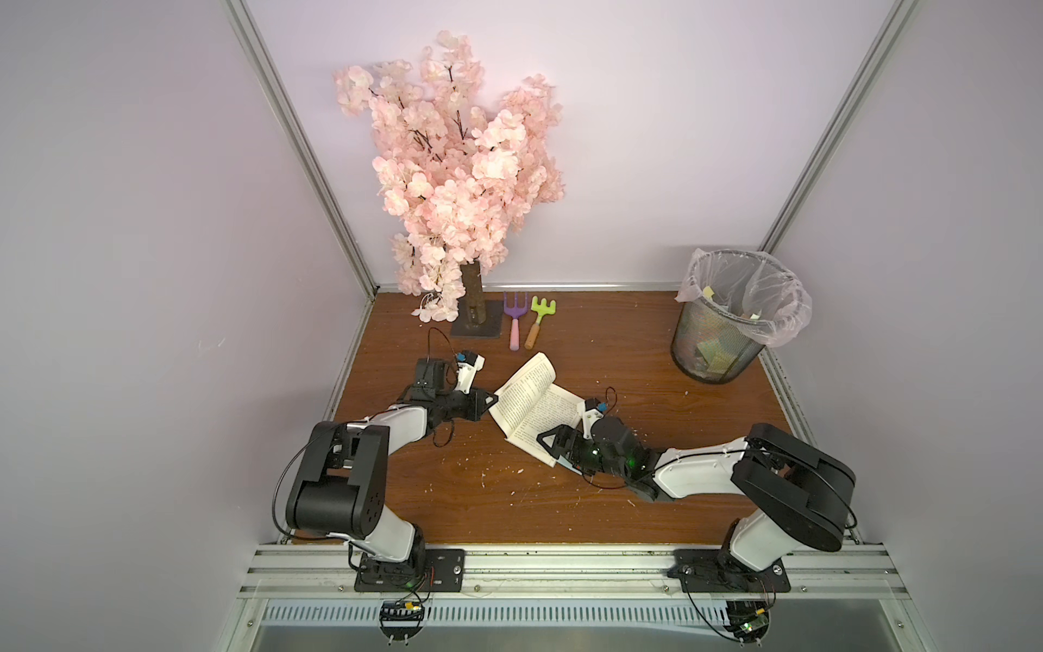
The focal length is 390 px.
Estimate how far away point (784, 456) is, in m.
0.51
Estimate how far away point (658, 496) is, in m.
0.66
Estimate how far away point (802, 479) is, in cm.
47.8
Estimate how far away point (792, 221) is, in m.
1.04
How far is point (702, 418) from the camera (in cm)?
95.6
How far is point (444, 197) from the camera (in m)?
0.61
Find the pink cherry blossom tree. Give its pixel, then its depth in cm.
(455, 177), 68.8 cm
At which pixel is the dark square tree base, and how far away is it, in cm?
(491, 326), 114.6 cm
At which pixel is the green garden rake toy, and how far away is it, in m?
(541, 308), 1.184 m
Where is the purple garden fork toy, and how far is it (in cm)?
(515, 312), 116.9 cm
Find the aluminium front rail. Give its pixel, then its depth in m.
(549, 572), 0.763 m
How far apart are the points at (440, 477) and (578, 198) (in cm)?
75.3
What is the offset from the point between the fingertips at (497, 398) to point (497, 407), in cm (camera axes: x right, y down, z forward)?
0.1, 2.0, -0.9
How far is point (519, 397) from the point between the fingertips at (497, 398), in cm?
5.2
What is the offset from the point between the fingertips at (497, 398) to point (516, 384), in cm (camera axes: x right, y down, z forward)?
4.5, -3.2, 0.6
